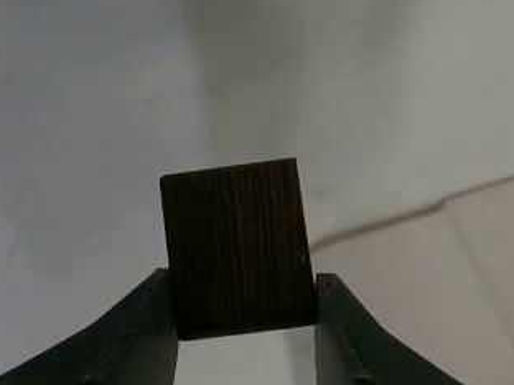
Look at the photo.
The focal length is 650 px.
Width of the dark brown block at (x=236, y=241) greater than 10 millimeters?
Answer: Yes
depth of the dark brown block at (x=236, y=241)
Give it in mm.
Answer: 134
